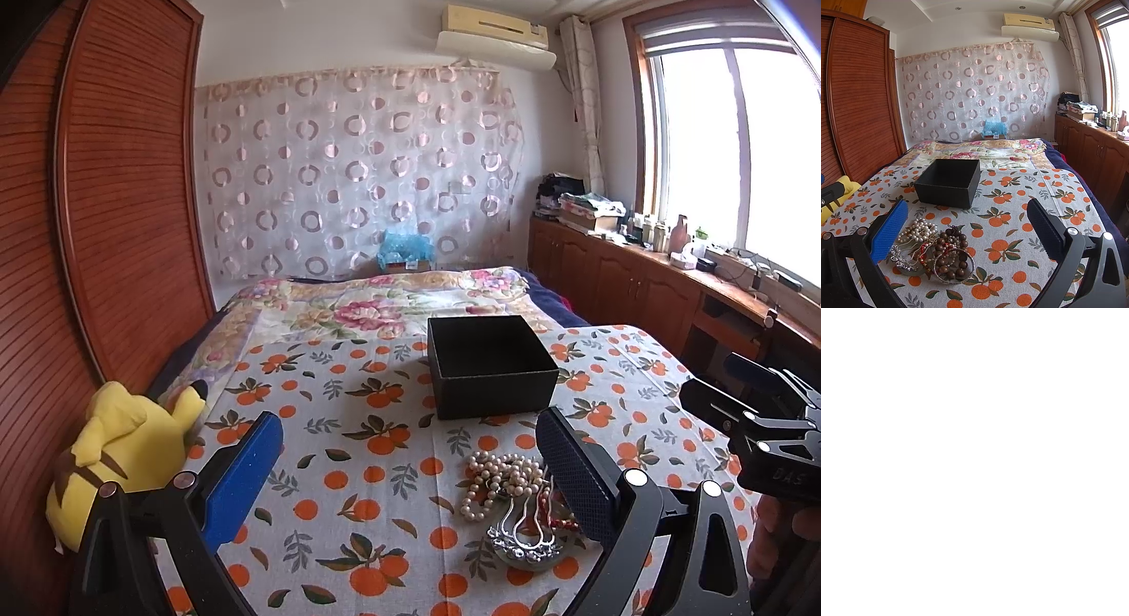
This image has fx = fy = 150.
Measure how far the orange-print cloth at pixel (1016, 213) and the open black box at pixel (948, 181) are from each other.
8.1in

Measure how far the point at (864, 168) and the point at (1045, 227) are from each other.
47.2in

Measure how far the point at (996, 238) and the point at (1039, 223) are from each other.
6.7in

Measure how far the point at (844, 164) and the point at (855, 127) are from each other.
11.3in

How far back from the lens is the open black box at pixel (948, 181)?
15.6in

